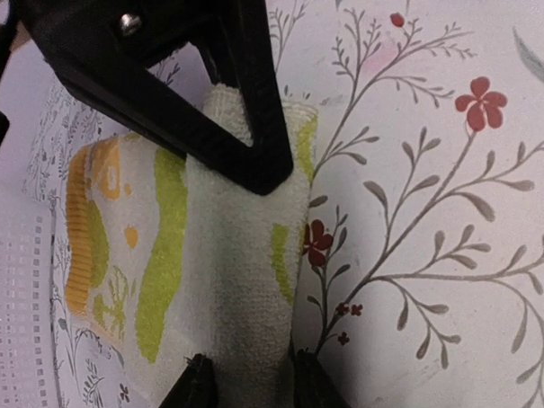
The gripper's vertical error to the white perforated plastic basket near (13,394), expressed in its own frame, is 13 centimetres down.
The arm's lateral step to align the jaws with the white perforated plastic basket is 21 centimetres left.
